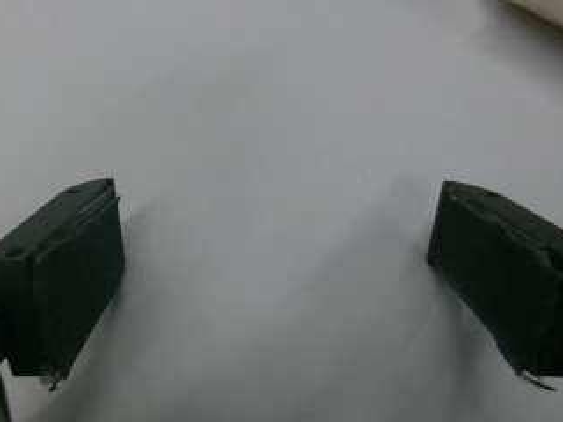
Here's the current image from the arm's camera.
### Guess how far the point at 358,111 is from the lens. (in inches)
The point at 358,111 is at a depth of 4.9 inches.

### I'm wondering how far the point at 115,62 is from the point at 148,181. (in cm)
The distance separating the point at 148,181 and the point at 115,62 is roughly 4.8 centimetres.

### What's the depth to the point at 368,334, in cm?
The z-distance from the camera to the point at 368,334 is 9.5 centimetres.

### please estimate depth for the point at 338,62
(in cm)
Looking through the camera, the point at 338,62 is about 13.3 centimetres away.

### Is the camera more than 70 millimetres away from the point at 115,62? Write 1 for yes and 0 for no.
1

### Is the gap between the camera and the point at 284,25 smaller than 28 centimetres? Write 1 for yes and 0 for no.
1

